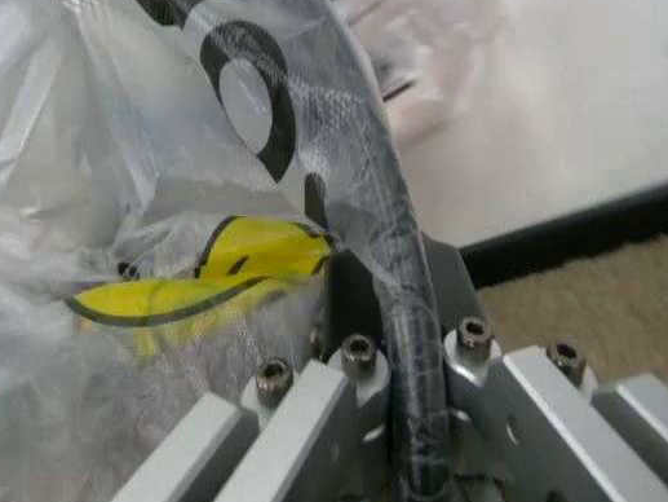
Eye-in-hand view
In this image, the depth of the surface at [587, 255] is roughly 42.3 centimetres.
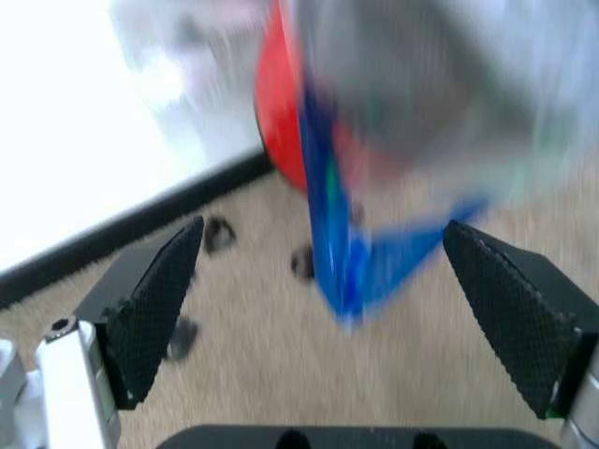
In this image, the depth of the surface at [327, 325] is roughly 42.9 centimetres.
